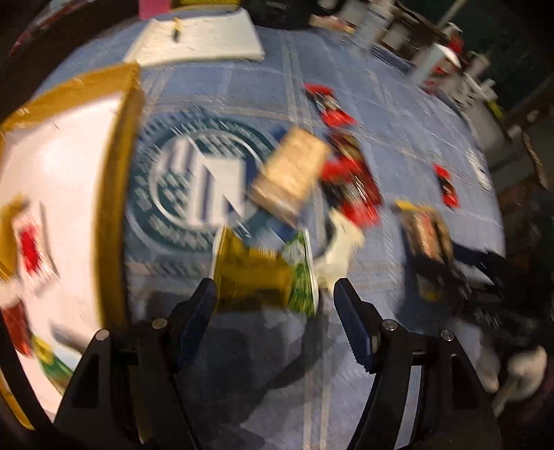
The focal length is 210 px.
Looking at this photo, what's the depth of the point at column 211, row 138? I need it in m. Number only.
0.156

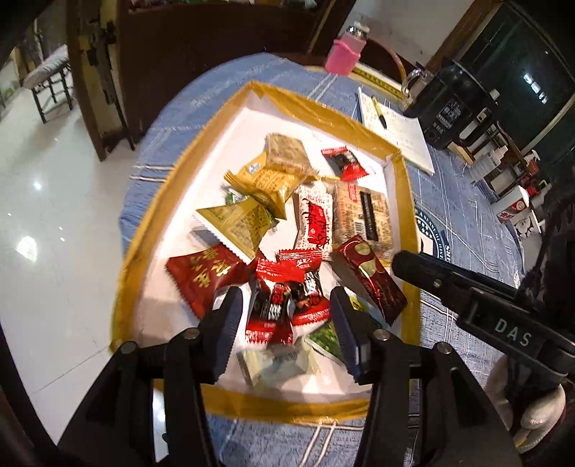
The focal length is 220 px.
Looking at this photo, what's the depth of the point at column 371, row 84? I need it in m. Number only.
0.571

